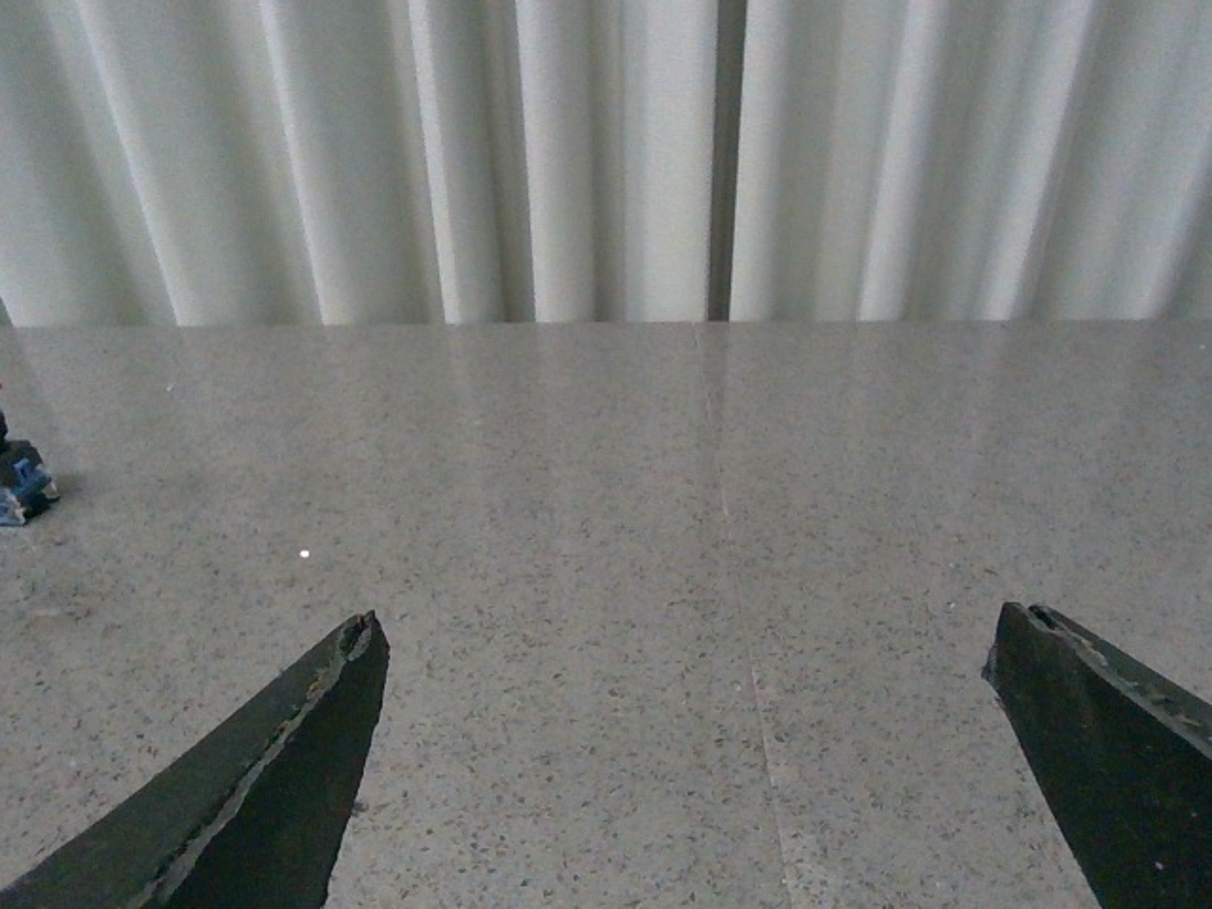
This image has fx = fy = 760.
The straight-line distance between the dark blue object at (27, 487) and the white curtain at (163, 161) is 350 millimeters.
